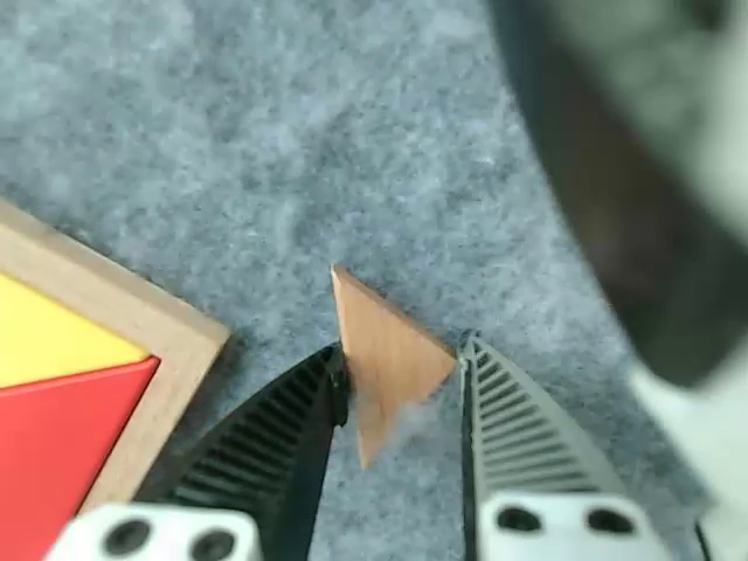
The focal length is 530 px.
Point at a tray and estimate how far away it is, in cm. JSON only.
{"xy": [140, 306], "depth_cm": 11.2}
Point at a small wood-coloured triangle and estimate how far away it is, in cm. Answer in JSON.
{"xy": [387, 351], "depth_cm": 11.7}
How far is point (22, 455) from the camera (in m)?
0.12
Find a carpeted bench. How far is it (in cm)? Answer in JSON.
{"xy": [291, 140], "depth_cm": 10.7}
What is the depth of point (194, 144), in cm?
10.8
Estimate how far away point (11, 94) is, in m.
0.11
